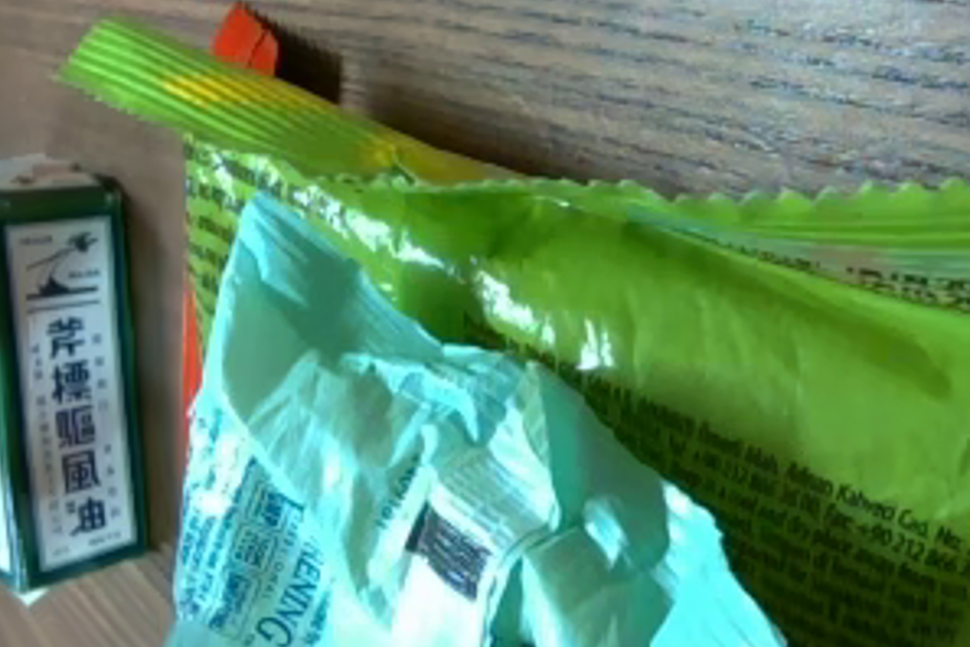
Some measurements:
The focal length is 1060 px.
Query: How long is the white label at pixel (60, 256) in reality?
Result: 8.2 centimetres
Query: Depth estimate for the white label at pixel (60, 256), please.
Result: 23.9 centimetres
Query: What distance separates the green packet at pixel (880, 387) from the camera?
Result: 9.1 centimetres
